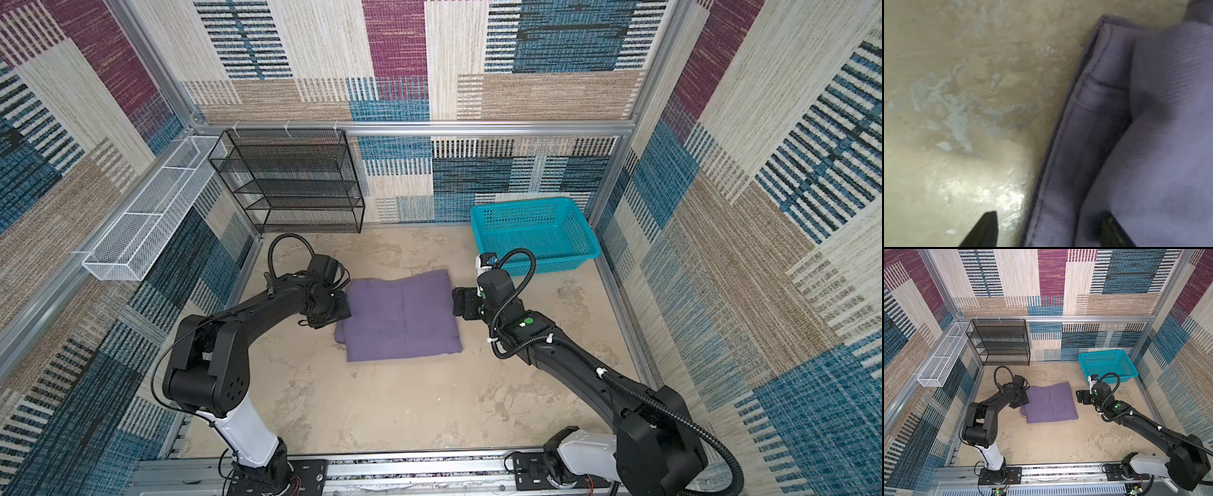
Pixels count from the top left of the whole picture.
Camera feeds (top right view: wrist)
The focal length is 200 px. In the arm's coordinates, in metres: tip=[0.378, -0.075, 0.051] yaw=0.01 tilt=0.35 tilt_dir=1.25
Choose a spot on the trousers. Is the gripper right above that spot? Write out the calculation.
Trousers: pixel (1207, 122)
Going straight down, the gripper lands at: (1047, 204)
Offset right in the picture ≈ 0.066 m
Offset up in the picture ≈ 0.046 m
Picture right, in the arm's axes = (cos(yaw), sin(yaw)) = (cos(0.01), sin(0.01)) = (1.000, 0.010)
Picture up, in the arm's axes = (-sin(yaw), cos(yaw)) = (-0.010, 1.000)
Move = offset right * picture right + offset up * picture up = 0.066 * (1.000, 0.010) + 0.046 * (-0.010, 1.000) = (0.066, 0.047) m
Goal = tip + move = (0.378, -0.075) + (0.066, 0.047) = (0.444, -0.028) m
Length of the move = sqrt(0.066^2 + 0.047^2) = 0.081 m
Lined up (within 0.02 m)? 0.081 >= 0.02, so no
